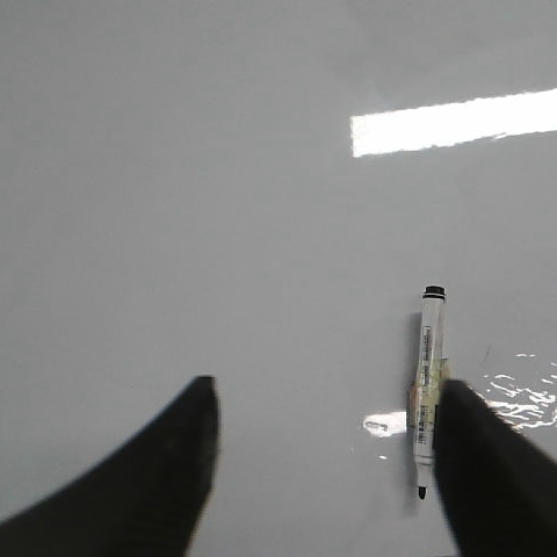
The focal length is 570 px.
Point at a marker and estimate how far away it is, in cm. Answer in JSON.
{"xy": [433, 301], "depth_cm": 39.6}
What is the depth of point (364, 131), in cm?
46.0
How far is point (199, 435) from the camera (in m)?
0.096
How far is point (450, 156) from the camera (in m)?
0.454
